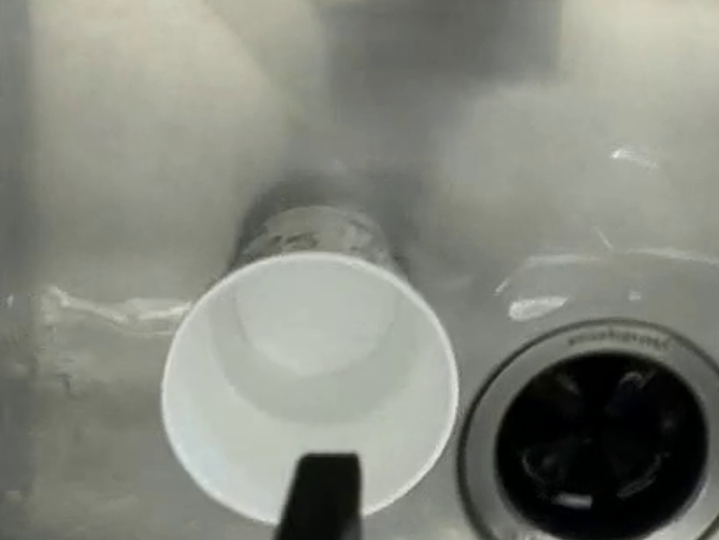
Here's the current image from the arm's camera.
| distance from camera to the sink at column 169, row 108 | 0.480 m |
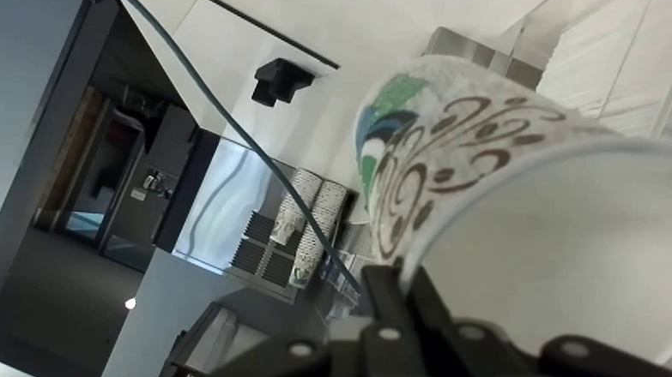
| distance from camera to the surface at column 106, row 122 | 7.010 m |
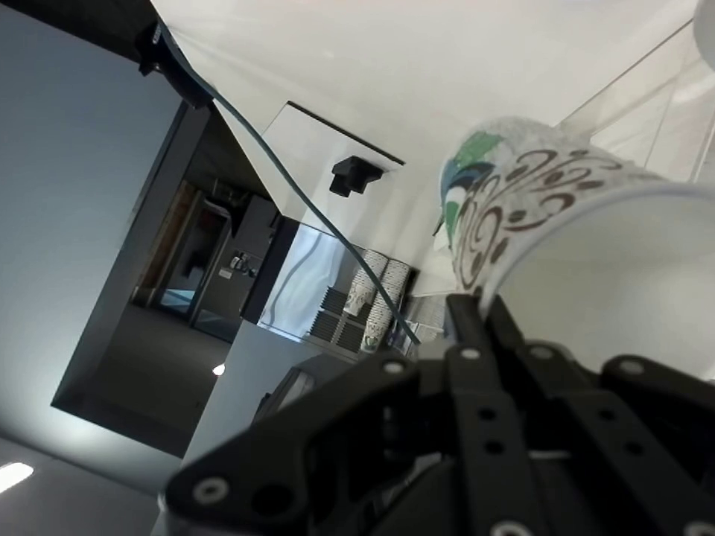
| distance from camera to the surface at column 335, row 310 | 2.345 m |
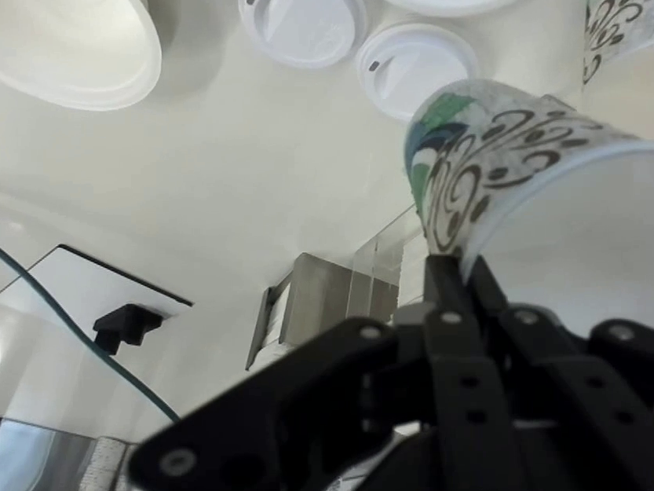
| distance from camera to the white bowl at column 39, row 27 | 0.432 m |
